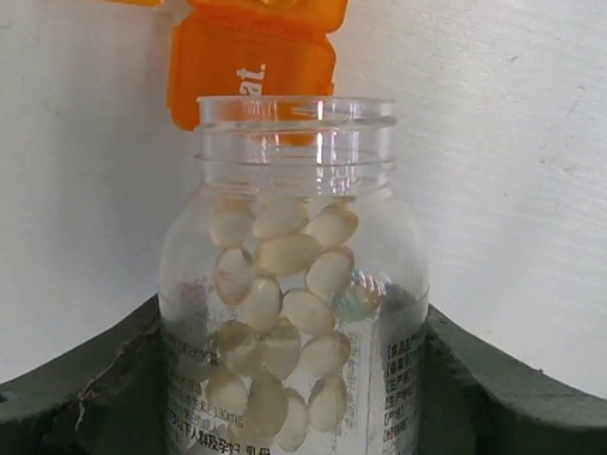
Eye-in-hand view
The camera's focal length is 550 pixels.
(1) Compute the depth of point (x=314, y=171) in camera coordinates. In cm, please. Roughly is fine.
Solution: 10 centimeters
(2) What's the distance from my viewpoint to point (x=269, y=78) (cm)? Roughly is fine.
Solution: 14 centimeters
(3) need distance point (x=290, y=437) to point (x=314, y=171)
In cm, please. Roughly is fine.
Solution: 5 centimeters
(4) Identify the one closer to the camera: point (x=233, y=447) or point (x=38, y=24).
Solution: point (x=233, y=447)
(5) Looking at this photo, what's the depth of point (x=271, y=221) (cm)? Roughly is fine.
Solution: 9 centimeters
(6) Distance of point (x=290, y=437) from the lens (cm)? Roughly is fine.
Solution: 9 centimeters
